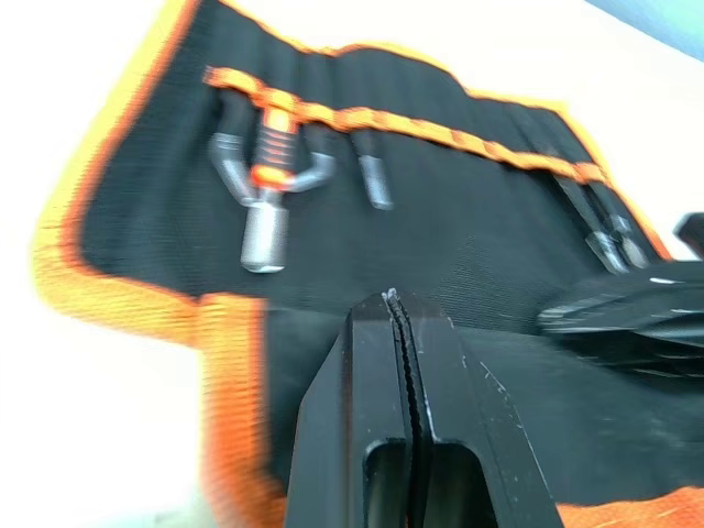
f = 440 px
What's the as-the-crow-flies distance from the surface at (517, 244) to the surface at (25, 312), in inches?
Going straight from the surface at (517, 244) to the surface at (25, 312) covers 5.8 inches.
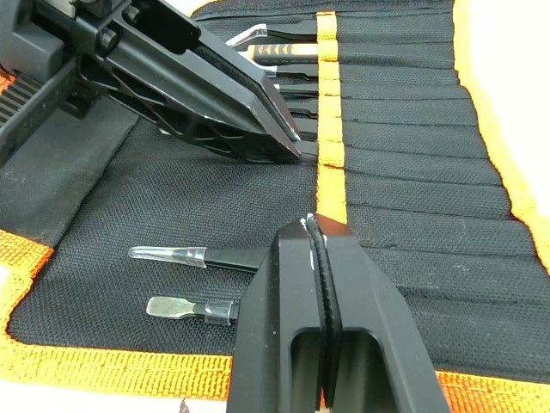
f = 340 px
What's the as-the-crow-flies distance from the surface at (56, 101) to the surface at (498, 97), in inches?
Going straight from the surface at (56, 101) to the surface at (498, 97) covers 7.3 inches.
